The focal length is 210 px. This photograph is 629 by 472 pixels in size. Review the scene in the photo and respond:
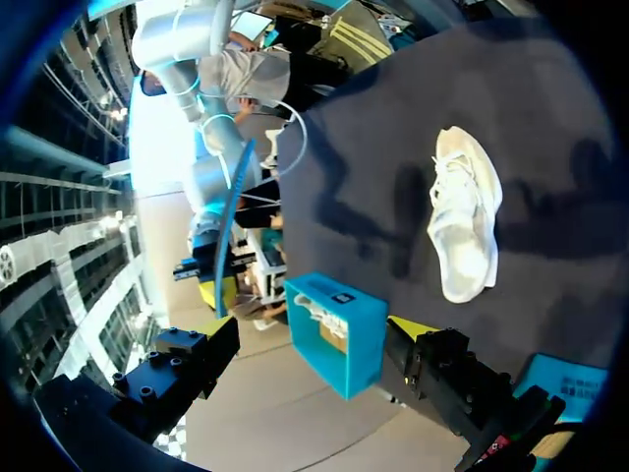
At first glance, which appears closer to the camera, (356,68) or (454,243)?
(454,243)

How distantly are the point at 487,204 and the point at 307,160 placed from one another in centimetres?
65.4

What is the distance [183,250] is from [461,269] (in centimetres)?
245.3

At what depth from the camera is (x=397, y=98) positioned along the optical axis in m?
0.369

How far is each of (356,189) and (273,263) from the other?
1313mm

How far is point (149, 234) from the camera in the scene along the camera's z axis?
5.814 ft

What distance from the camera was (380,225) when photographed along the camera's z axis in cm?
49.9

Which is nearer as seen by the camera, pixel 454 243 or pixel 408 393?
pixel 454 243

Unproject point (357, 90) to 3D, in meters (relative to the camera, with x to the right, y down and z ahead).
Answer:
(0.126, -0.422, 0.465)

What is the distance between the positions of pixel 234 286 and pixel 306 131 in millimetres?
685

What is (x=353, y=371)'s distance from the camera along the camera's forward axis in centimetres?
47.2

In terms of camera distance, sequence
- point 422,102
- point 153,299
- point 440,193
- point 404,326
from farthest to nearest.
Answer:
point 153,299 > point 422,102 > point 440,193 > point 404,326

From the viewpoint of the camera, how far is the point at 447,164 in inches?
9.79

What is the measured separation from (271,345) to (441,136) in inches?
105.24

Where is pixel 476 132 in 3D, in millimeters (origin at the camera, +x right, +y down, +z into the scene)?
(291, -193, 245)

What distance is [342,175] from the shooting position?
1.953 feet

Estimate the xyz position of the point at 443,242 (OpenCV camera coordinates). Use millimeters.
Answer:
(205, 2, 278)

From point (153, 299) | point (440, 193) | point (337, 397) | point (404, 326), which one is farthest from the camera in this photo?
point (153, 299)

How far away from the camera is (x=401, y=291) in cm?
46.6

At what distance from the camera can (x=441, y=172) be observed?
253 millimetres

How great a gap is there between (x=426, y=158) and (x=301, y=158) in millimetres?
542

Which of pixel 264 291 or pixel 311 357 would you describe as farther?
pixel 264 291

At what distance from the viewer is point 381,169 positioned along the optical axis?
46.6 cm
